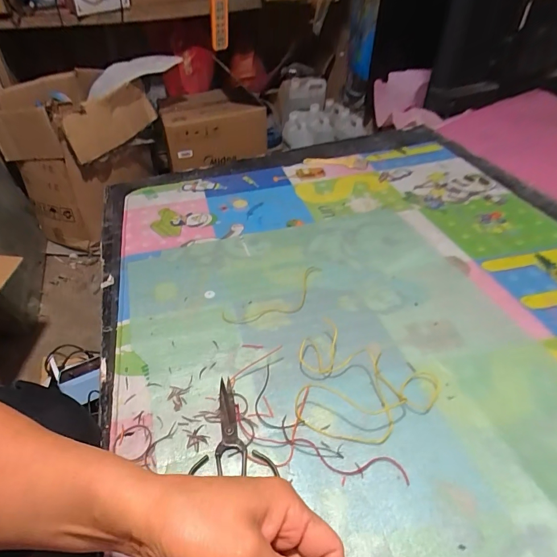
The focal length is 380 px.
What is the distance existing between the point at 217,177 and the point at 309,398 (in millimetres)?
758

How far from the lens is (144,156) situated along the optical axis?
1445 millimetres

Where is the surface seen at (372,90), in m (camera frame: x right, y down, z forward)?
(0.332, -0.687, 1.585)

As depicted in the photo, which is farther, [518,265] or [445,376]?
[518,265]

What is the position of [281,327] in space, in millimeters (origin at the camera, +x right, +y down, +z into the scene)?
(2, 85, 633)

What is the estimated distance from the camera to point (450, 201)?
96.1cm

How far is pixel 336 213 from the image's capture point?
3.040 feet

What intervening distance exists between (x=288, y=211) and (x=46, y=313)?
759 mm

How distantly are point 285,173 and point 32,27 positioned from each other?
2.903 feet

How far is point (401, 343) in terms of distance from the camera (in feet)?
1.994

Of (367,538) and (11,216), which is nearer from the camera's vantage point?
(367,538)

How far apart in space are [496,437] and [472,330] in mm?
180

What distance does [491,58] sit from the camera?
1.457 m

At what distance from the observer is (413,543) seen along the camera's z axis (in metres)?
0.391

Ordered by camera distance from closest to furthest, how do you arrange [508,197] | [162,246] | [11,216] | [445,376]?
[445,376], [162,246], [508,197], [11,216]

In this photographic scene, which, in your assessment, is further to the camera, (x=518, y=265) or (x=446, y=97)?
(x=446, y=97)

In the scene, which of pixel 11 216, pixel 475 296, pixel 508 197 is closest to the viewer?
pixel 475 296

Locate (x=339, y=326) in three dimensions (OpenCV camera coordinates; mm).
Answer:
(94, 81, 635)

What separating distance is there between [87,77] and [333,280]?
43.28 inches

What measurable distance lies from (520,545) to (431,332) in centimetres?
29.9

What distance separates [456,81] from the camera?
149.1 cm

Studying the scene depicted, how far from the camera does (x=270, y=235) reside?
86.9 centimetres

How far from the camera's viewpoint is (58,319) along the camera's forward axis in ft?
3.424
